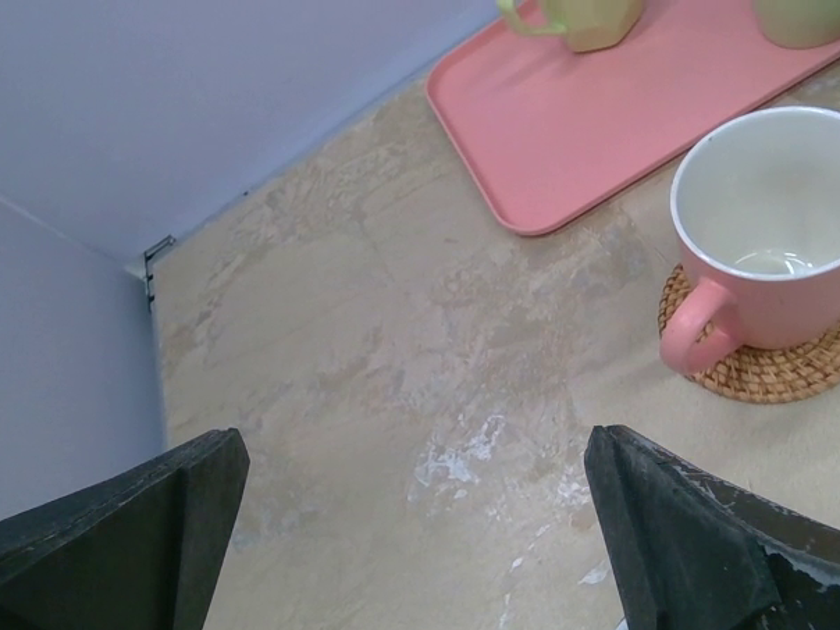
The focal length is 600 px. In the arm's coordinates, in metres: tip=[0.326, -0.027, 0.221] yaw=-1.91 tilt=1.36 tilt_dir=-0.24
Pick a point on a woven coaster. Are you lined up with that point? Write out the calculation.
Woven coaster: pixel (762, 376)
Spot straight below the gripper: (603, 561)
Offset right in the picture ≈ 0.096 m
Offset up in the picture ≈ 0.084 m
Picture right, in the arm's axes = (cos(yaw), sin(yaw)) = (cos(-1.91), sin(-1.91)) = (-0.333, -0.943)
Picture up, in the arm's axes = (-sin(yaw), cos(yaw)) = (0.943, -0.333)
Move = offset right × picture right + offset up × picture up = 0.096 × (-0.333, -0.943) + 0.084 × (0.943, -0.333) = (0.047, -0.118) m
New position = tip + move = (0.326, -0.027) + (0.047, -0.118) = (0.373, -0.145) m
Length of the move = √(0.047² + (-0.118)²) = 0.127 m
Lined up (within 0.02 m)? 0.127 ≥ 0.02, so no
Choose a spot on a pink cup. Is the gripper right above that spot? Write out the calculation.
Pink cup: pixel (786, 188)
Spot straight below the gripper: (603, 561)
Offset right in the picture ≈ 0.122 m
Offset up in the picture ≈ 0.150 m
Picture right, in the arm's axes = (cos(yaw), sin(yaw)) = (cos(-1.91), sin(-1.91)) = (-0.333, -0.943)
Picture up, in the arm's axes = (-sin(yaw), cos(yaw)) = (0.943, -0.333)
Move = offset right × picture right + offset up × picture up = 0.122 × (-0.333, -0.943) + 0.150 × (0.943, -0.333) = (0.101, -0.165) m
New position = tip + move = (0.326, -0.027) + (0.101, -0.165) = (0.427, -0.192) m
Length of the move = √(0.101² + (-0.165)²) = 0.193 m
Lined up (within 0.02 m)? 0.193 ≥ 0.02, so no
